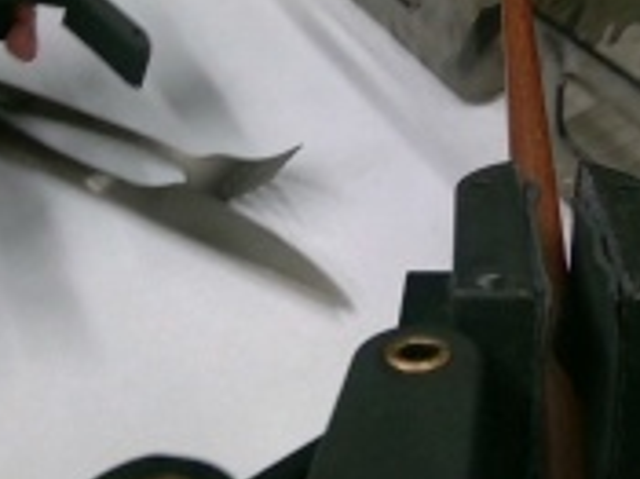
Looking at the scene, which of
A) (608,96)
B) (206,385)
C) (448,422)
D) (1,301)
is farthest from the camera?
(1,301)

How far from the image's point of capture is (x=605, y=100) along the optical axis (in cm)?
22.8

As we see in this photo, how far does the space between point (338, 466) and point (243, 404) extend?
21.1 cm

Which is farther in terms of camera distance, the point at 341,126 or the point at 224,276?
the point at 341,126

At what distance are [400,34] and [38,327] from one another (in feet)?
0.62

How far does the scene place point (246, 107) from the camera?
361 mm

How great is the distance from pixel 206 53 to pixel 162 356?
0.17 meters

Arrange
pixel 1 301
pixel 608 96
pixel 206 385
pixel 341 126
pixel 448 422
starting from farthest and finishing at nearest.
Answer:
pixel 341 126 > pixel 1 301 > pixel 206 385 > pixel 608 96 > pixel 448 422

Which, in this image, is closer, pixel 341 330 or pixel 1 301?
pixel 341 330

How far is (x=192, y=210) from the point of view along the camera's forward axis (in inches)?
12.63

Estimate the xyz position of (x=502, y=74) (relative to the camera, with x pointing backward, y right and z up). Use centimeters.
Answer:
(-32.6, 7.7, 7.0)

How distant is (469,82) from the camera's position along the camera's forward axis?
32.5cm

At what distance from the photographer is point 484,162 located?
30.9 cm

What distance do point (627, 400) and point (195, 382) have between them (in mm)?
215

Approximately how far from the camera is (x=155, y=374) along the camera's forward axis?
279mm

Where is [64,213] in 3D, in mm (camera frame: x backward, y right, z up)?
(-340, -99, 11)

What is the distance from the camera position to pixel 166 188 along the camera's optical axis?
0.33 meters

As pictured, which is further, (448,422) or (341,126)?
(341,126)

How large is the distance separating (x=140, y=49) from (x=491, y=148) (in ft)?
0.46

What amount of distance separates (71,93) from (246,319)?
17.0cm

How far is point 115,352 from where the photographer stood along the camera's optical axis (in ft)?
0.95

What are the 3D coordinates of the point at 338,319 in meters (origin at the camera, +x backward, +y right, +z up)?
(-0.276, 0.007, -0.027)

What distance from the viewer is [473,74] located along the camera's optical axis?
1.054ft
